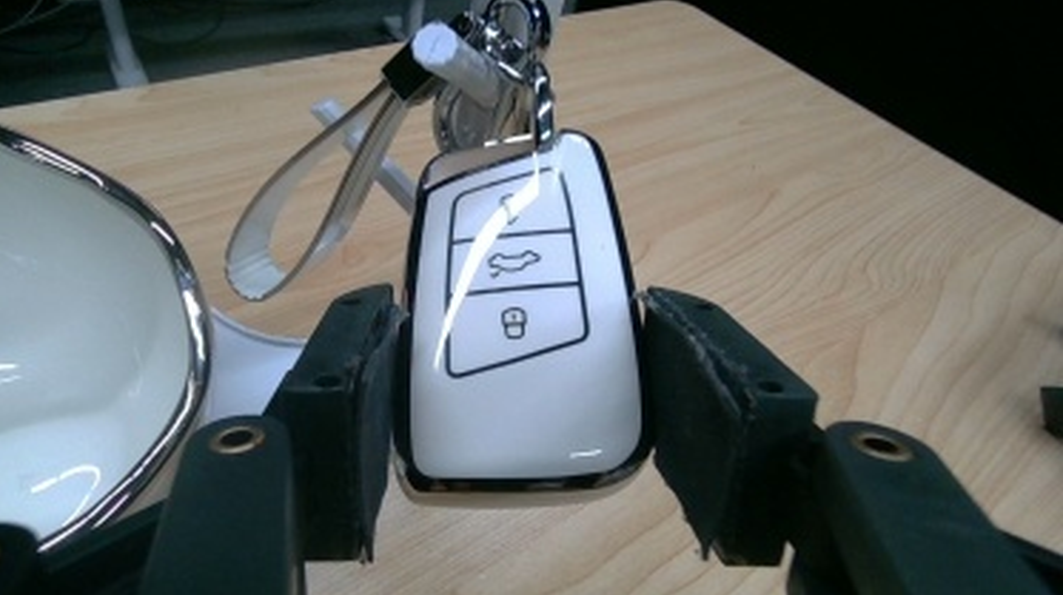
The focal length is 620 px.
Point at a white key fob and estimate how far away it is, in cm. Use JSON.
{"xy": [520, 414], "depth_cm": 8.7}
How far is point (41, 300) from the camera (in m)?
0.19
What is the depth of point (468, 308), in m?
0.10
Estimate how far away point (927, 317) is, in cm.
31.8
